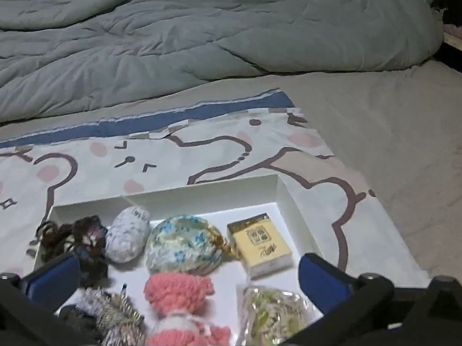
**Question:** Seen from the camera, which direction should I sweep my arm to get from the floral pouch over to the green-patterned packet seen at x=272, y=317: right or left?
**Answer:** right

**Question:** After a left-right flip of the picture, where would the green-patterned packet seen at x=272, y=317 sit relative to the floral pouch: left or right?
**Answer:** left

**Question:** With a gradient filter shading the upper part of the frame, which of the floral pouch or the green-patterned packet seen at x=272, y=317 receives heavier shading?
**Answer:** the floral pouch

